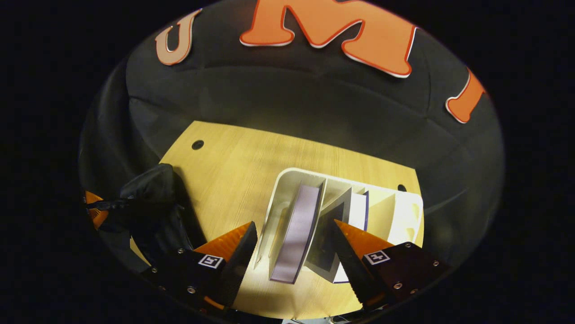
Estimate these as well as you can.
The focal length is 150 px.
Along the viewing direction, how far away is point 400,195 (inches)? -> 9.3
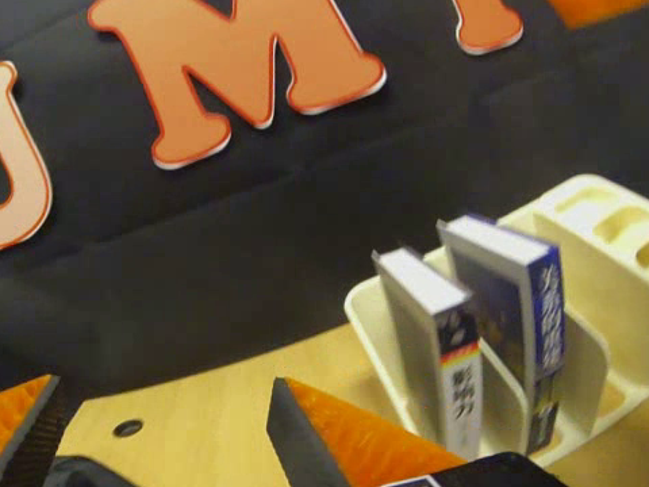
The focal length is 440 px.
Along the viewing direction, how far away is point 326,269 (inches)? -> 28.7
